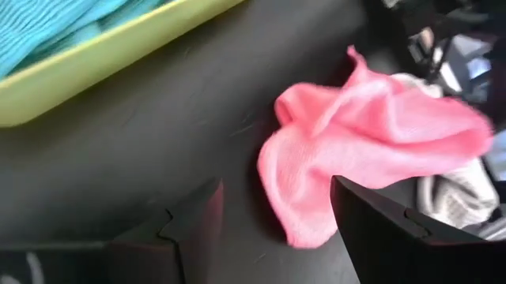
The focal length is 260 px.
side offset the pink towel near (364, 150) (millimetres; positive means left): -79
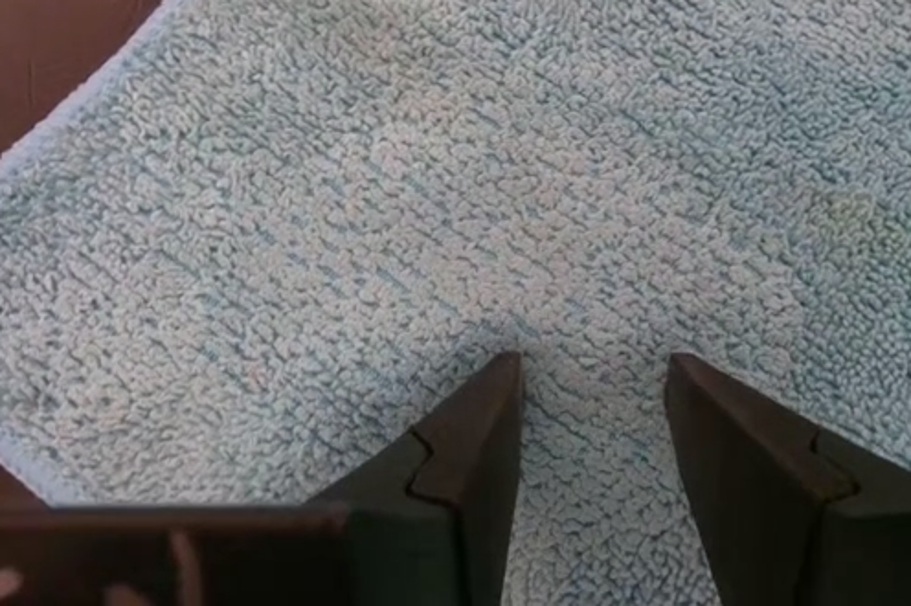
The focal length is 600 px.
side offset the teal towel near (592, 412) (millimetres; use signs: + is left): 1
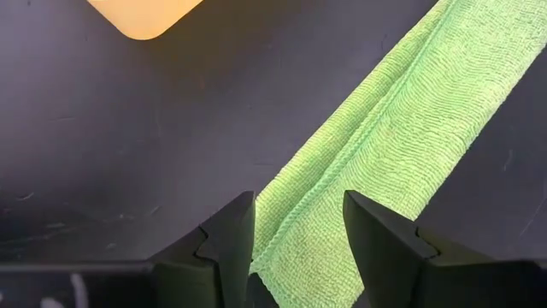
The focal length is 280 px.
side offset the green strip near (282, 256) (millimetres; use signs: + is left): 6
